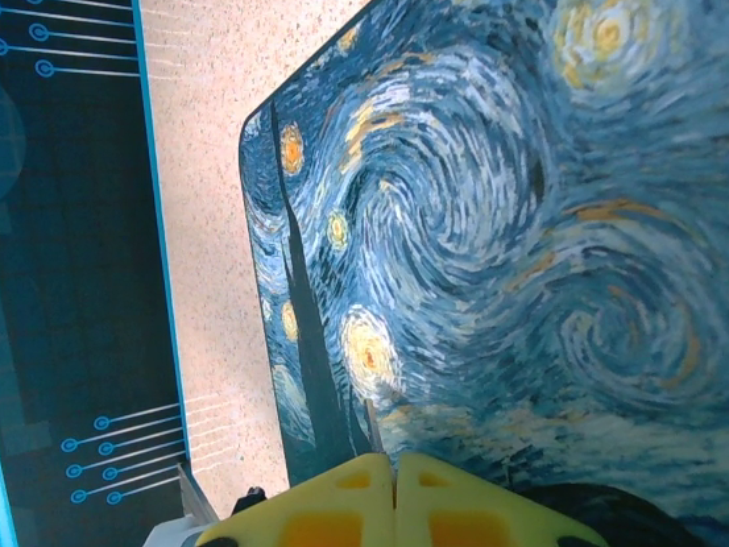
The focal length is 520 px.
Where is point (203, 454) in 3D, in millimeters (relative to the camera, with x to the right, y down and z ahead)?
(-186, 209, 598)

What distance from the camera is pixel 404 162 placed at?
93 mm

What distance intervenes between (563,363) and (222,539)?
0.178ft

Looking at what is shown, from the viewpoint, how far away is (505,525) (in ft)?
0.218

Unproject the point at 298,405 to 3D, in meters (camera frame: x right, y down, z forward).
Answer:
(-0.019, 0.038, 0.149)

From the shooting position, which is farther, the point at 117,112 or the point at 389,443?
the point at 117,112

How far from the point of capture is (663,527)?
0.062 m

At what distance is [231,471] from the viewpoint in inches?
20.00

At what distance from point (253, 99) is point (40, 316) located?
0.455 m

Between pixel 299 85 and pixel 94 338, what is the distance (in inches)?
25.10

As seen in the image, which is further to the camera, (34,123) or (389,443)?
(34,123)

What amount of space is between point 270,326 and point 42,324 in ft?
1.928

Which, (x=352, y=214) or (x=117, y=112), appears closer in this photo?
(x=352, y=214)

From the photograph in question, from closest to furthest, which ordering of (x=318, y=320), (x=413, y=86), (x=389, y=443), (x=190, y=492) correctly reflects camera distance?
(x=413, y=86) → (x=389, y=443) → (x=318, y=320) → (x=190, y=492)

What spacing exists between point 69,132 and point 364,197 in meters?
0.630

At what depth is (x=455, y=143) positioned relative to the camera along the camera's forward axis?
82mm

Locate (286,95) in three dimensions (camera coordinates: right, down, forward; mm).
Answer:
(-19, -44, 129)

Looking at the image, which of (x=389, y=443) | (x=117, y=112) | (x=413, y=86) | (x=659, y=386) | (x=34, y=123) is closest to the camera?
(x=659, y=386)

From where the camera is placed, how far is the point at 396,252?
0.323 feet

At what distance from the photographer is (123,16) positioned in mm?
625

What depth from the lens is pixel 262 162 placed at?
14.6 centimetres

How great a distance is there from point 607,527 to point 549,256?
4.0cm

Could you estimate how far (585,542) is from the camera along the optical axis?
60 millimetres
